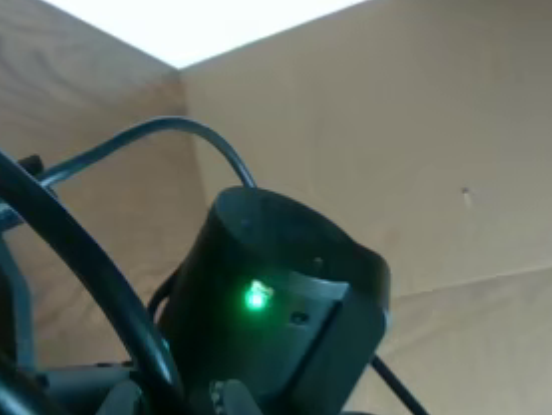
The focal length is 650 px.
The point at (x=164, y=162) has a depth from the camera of 888 millimetres.
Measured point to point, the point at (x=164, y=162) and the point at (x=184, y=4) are 217 millimetres apart.
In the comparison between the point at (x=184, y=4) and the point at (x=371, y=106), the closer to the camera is the point at (x=184, y=4).
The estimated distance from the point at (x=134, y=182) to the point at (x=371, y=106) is 352 millimetres.
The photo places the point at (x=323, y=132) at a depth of 942 millimetres.
